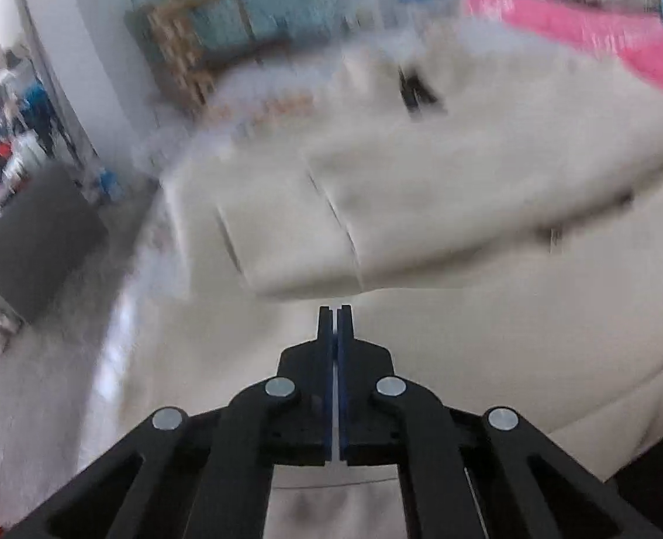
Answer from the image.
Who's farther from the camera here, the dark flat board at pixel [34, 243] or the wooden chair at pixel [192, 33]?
the wooden chair

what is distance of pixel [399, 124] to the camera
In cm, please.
roughly 30.0 centimeters

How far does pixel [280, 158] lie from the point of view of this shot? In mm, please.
roughly 284 millimeters

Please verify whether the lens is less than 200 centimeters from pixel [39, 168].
yep

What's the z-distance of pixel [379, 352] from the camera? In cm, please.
roughly 9.8 centimeters

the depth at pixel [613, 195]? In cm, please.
roughly 17.6 centimeters

